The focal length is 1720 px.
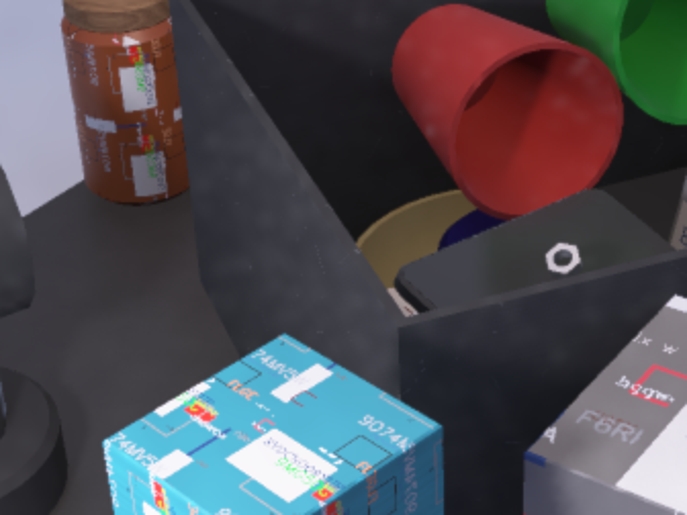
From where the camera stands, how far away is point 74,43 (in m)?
0.917

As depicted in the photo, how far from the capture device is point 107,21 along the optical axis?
0.902m

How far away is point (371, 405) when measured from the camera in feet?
1.606

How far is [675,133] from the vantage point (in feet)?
3.131

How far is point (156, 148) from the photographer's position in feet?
3.098

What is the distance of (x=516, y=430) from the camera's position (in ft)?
2.012

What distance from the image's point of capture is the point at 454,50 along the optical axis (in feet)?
2.563

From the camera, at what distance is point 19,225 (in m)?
0.680

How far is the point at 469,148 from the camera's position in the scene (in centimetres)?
83.3
